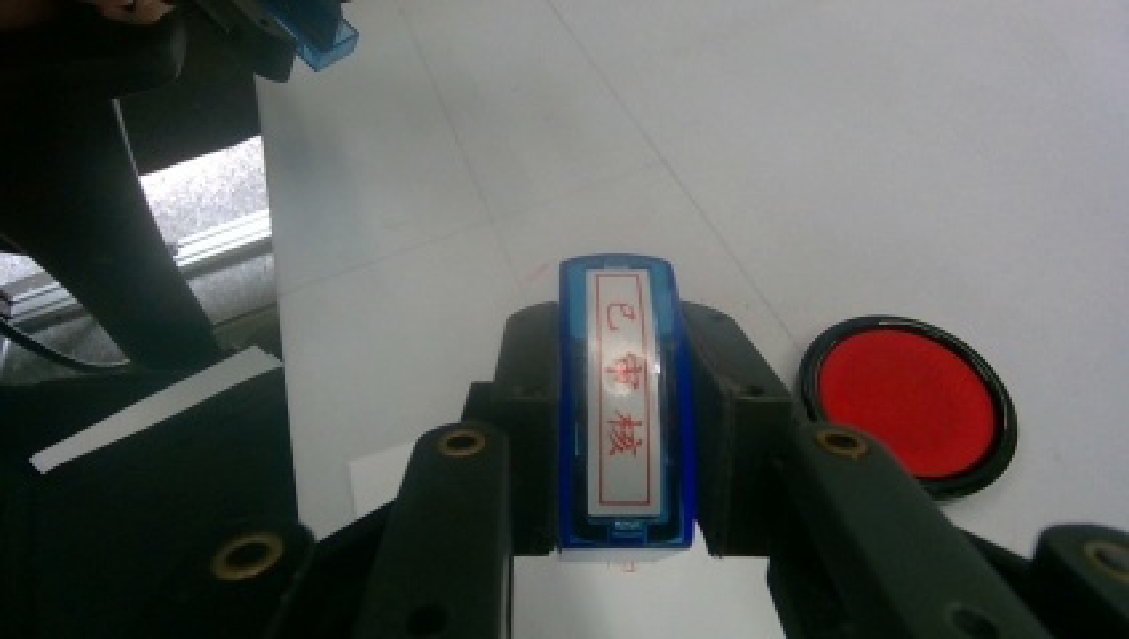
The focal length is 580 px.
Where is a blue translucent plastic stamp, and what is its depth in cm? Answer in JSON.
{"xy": [624, 366], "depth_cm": 8.9}
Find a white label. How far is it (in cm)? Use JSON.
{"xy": [624, 443], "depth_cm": 8.5}
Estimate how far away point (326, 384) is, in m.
0.24
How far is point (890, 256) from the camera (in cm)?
24.6
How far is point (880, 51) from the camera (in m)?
0.32
